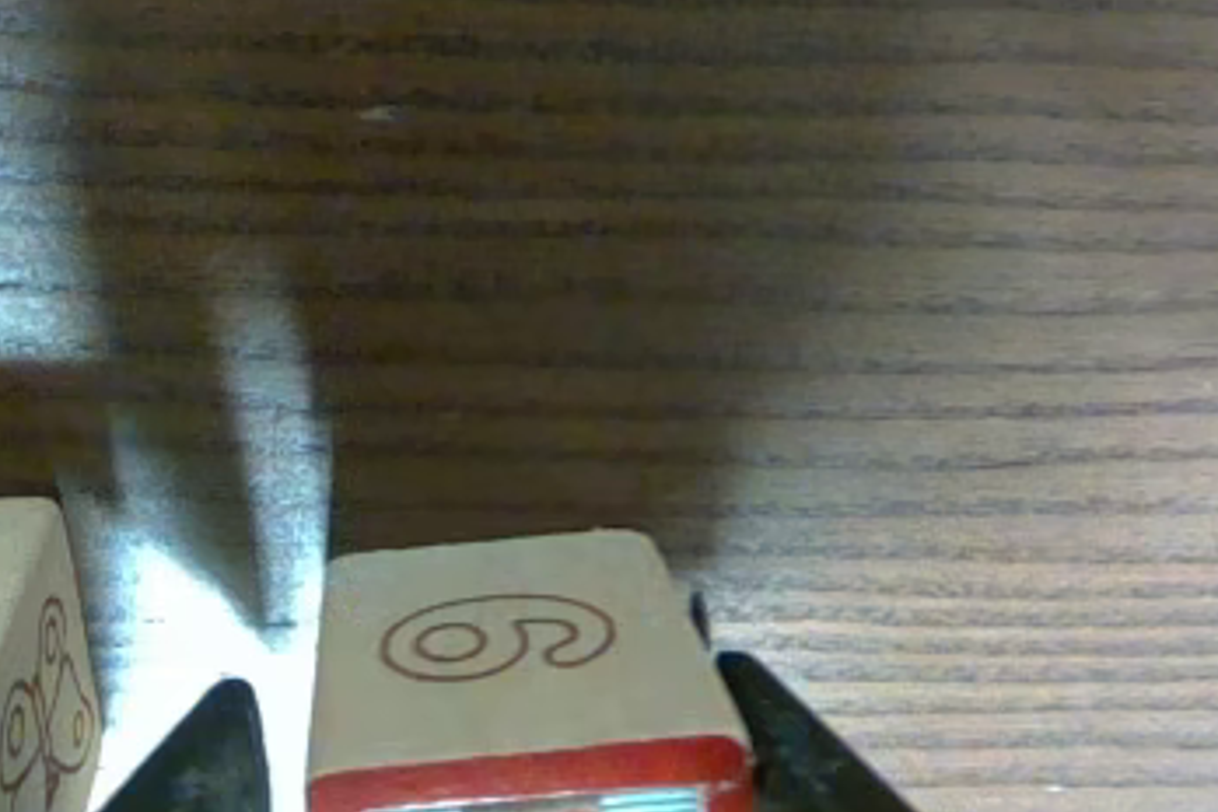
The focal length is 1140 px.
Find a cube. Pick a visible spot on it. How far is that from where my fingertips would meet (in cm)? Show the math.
Where the fingertips would meet: at (459, 773), depth ≈ 9.5 cm
Cube: at (530, 757), depth ≈ 7.5 cm
Forward = object depth - fingertip depth = 7.5 - 9.5 = -2.0 cm
Right of the fingertips ≈ 0.5 cm
Down from the fingertips ≈ -0.8 cm
Straight-line distance = sqrt(forward^2 + right^2 + down^2) = sqrt((-2.0)^2 + 0.5^2 + (-0.8)^2) = 2.2 cm
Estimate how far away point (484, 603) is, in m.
0.093
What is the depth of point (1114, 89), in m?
0.088
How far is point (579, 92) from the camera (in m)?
0.085
